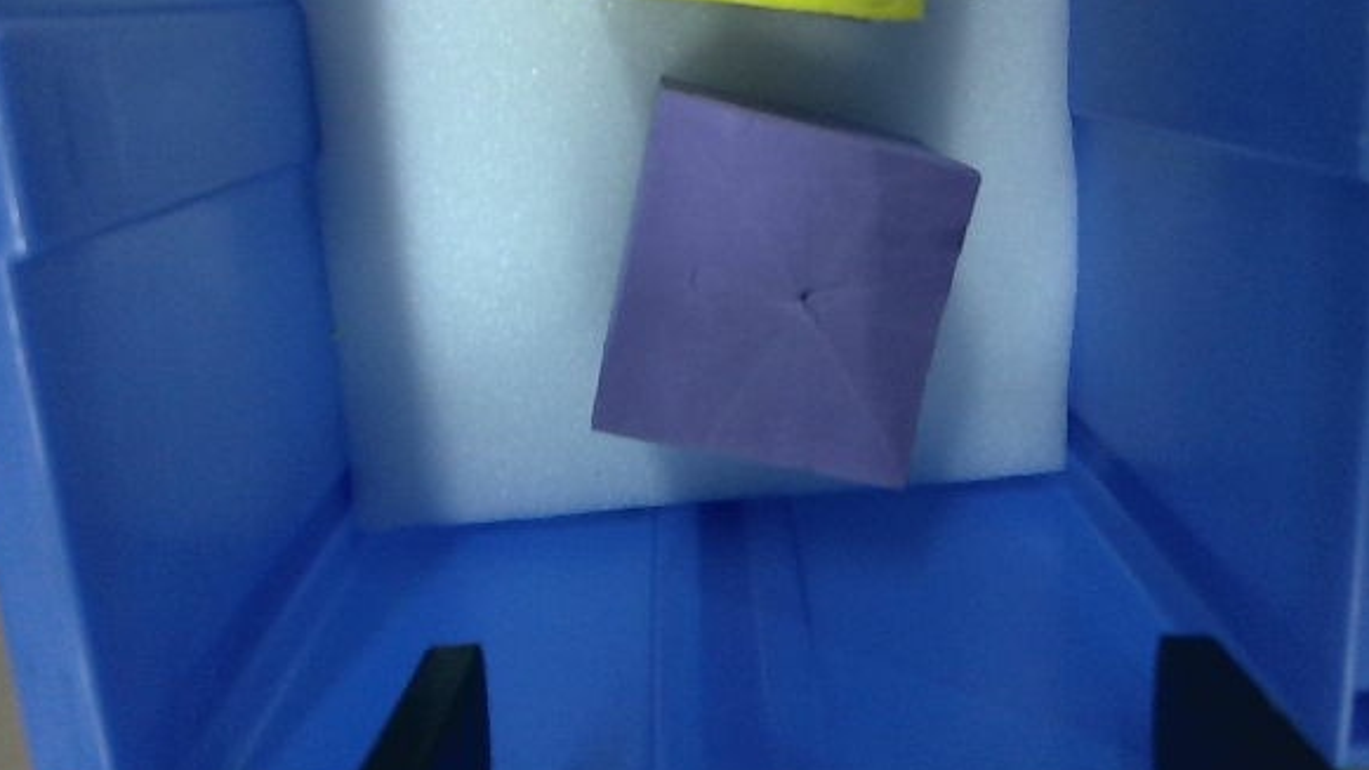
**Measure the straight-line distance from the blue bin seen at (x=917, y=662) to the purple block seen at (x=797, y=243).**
Approximately 3.4 in.

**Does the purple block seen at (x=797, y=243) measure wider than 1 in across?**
yes

